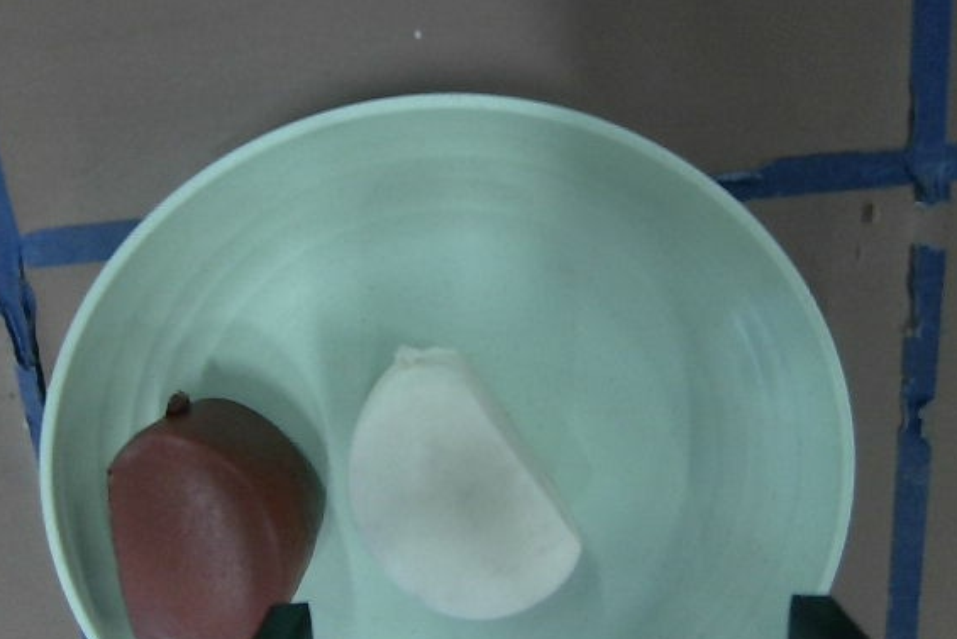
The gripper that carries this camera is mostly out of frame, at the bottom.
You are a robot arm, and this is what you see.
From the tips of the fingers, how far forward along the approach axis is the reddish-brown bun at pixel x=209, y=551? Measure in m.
Something like 0.019 m.
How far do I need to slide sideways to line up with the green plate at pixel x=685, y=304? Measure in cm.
Something like 3.8 cm to the right.
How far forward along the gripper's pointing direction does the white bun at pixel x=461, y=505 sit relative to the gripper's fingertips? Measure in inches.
1.0 in along the approach axis.
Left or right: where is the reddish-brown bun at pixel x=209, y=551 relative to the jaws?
Left, I think.
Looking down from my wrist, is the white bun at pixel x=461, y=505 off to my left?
Yes
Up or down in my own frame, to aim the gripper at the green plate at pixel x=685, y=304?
Move up.
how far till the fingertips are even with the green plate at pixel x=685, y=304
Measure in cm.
4.7 cm forward.
